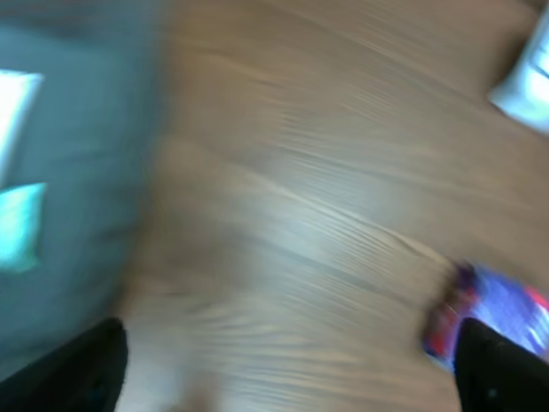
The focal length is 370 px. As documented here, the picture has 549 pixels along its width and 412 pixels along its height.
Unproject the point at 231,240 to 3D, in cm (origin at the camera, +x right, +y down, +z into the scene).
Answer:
(-5.1, 4.1, 44.4)

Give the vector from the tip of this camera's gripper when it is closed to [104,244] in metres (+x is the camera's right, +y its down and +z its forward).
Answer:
(-0.183, 0.007, 0.307)

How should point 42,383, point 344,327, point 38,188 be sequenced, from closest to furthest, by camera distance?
point 42,383 → point 38,188 → point 344,327

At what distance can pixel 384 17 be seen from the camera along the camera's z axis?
1.585 ft

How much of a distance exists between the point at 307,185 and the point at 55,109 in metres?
0.291

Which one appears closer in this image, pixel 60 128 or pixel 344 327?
pixel 60 128

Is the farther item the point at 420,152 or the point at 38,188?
the point at 420,152

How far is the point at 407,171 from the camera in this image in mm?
475

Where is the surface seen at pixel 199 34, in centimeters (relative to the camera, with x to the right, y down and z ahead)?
(-9.1, -20.7, 45.3)

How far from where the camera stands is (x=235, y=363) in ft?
1.431

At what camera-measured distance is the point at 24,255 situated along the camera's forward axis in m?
0.389

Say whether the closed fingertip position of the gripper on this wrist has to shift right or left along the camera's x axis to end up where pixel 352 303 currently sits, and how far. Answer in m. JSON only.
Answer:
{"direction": "right", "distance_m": 0.095}

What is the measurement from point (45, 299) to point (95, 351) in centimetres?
37.5

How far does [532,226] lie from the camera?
0.492 meters

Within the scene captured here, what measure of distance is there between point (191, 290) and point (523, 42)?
0.555 m

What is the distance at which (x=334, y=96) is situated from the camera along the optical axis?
469 millimetres

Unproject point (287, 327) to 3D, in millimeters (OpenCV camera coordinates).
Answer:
(16, 146, 445)

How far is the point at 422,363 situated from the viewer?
0.463 meters

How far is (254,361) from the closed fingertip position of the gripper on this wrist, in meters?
0.376

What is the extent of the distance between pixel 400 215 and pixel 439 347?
17.0 centimetres

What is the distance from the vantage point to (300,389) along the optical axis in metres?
0.443

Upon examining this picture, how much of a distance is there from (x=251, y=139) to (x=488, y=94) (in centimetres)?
33.1

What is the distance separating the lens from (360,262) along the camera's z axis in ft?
1.510

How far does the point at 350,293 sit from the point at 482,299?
14.9 cm

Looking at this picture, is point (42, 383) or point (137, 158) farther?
point (137, 158)

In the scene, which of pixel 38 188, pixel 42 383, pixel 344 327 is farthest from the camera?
pixel 344 327

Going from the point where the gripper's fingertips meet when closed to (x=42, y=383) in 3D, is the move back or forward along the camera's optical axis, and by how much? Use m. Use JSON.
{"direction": "back", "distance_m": 0.030}
